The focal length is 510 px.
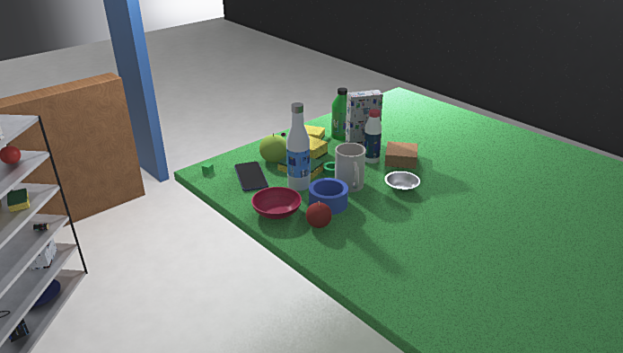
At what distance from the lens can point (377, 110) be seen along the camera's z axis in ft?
4.725

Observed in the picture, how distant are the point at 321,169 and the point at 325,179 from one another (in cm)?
12.9

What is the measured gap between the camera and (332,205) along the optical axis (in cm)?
124.9

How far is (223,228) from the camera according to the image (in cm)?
248.6

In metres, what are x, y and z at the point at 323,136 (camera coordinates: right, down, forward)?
(0.038, -0.128, 1.634)

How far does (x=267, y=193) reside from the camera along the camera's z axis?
1.303 m

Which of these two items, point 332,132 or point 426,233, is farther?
point 332,132

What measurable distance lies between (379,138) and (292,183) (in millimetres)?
291

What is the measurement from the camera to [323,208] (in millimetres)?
1189

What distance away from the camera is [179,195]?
9.022 feet

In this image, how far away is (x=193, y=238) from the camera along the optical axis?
2.418m

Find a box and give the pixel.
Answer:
(401, 154)

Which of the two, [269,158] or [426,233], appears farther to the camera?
[269,158]

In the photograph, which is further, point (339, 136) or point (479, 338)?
point (339, 136)

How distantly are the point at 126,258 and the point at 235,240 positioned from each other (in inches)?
19.58

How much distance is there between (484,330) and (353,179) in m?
0.522

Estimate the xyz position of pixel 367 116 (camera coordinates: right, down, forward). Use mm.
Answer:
(159, -171, 1469)

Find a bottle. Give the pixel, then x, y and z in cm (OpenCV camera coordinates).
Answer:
(339, 115), at (8.6, -18.6, 157.8)

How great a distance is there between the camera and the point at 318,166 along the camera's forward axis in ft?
4.659
